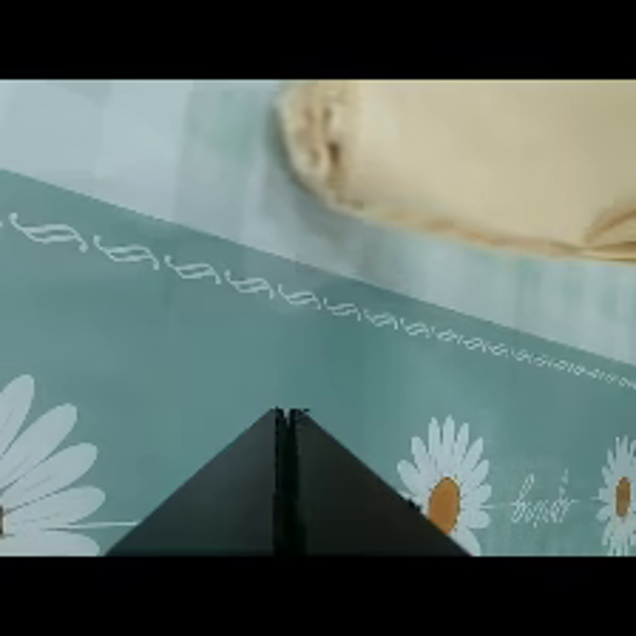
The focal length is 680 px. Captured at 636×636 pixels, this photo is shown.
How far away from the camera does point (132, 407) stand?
11.64 inches

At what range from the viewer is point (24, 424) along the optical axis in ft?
0.861

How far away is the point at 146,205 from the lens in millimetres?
301

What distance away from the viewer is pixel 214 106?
32.6cm

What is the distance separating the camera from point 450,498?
1.513 feet

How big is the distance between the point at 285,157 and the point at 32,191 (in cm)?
13.9

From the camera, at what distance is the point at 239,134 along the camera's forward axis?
337 mm

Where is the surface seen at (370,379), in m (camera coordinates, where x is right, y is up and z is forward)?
(0.044, -0.030, 0.407)

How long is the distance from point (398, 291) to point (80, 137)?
0.716ft

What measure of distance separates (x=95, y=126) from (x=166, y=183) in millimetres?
39

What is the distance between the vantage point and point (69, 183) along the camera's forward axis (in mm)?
277

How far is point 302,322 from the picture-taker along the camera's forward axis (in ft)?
1.205

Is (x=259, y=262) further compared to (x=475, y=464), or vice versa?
(x=475, y=464)

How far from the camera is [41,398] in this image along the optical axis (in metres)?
0.267

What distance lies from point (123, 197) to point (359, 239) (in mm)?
154

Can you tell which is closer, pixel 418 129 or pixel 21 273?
pixel 21 273

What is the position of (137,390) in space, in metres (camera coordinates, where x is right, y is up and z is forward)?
(-0.069, -0.027, 0.297)

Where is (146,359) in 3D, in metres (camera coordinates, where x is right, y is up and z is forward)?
(-0.066, -0.013, 0.301)

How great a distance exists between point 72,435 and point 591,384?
49.7 cm

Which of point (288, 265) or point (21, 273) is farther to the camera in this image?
point (288, 265)

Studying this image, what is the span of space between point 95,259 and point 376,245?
184mm
